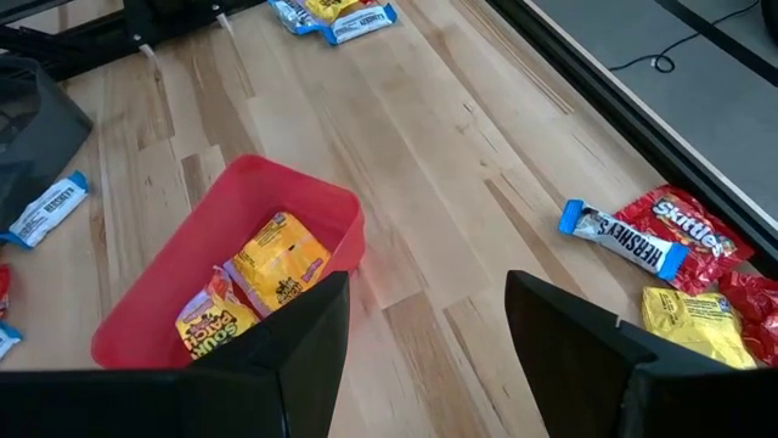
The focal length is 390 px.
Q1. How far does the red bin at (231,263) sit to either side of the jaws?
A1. Left: 15.6 cm

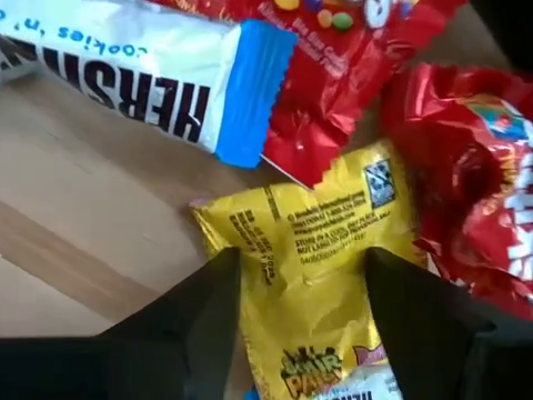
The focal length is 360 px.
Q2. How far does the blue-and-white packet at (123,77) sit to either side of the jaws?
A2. Left: 3.9 cm

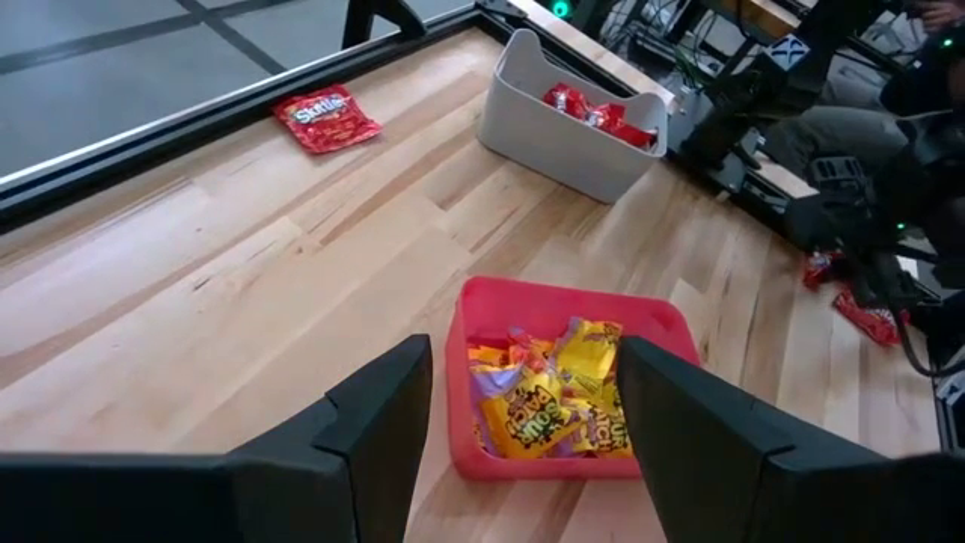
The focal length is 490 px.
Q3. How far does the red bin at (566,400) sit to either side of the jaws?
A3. Right: 4.5 cm

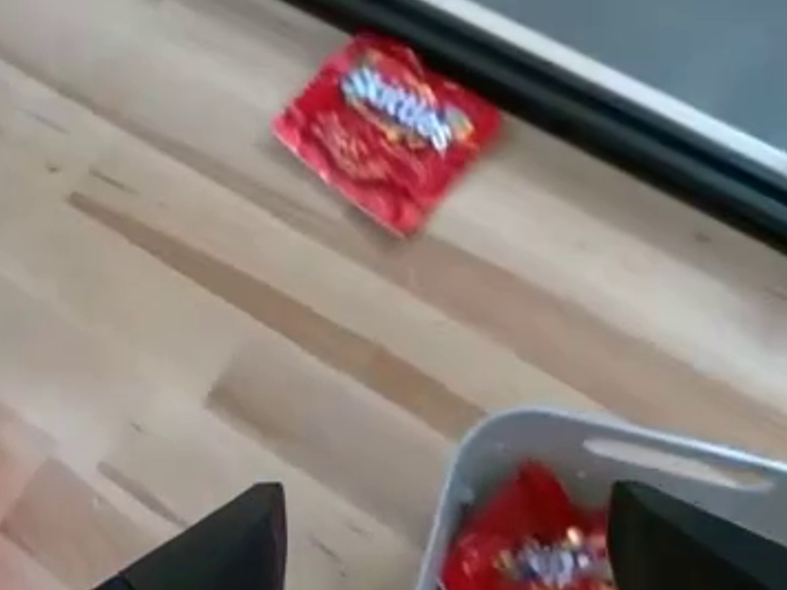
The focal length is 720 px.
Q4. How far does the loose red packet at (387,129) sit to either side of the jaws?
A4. Left: 1.2 cm

